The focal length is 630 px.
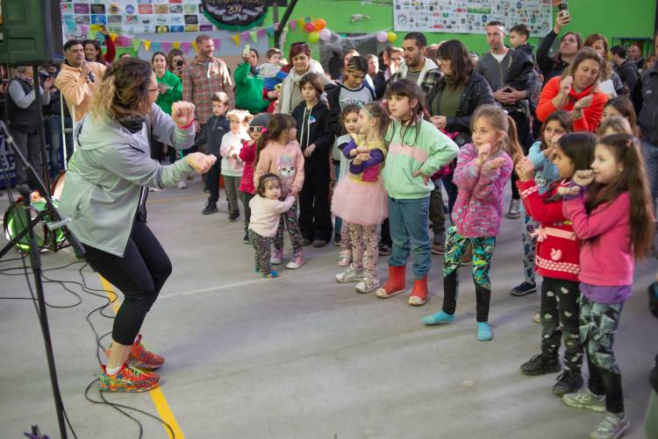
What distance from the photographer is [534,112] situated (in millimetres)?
6578

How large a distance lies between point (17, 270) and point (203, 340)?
242cm

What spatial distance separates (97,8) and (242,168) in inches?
250

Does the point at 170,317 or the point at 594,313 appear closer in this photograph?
the point at 594,313

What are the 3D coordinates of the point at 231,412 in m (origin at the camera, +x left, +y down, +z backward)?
(0.48, 0.94, -3.08)

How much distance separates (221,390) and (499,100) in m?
3.96

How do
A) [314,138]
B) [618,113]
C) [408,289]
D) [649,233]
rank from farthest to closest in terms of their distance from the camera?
[314,138] → [408,289] → [618,113] → [649,233]

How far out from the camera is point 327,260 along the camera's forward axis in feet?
18.2

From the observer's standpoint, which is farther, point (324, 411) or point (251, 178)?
point (251, 178)

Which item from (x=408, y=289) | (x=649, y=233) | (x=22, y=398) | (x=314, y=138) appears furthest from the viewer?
(x=314, y=138)

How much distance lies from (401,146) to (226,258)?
217cm

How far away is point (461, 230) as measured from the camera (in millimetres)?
3768

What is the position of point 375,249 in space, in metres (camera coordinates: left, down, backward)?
(-0.35, 0.22, -4.75)

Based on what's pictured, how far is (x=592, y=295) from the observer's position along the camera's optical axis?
279 centimetres

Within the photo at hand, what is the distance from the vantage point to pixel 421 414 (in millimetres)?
3006

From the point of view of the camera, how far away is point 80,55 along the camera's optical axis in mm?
5711

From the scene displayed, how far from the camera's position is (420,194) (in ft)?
13.9

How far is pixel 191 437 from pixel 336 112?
3.40 meters

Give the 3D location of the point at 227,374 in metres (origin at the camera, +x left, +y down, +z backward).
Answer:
(0.56, 0.85, -3.48)

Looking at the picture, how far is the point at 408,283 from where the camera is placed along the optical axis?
486 cm

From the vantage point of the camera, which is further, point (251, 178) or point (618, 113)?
point (251, 178)

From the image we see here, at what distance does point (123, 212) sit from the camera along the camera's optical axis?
3098mm

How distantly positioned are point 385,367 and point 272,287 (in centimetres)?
162
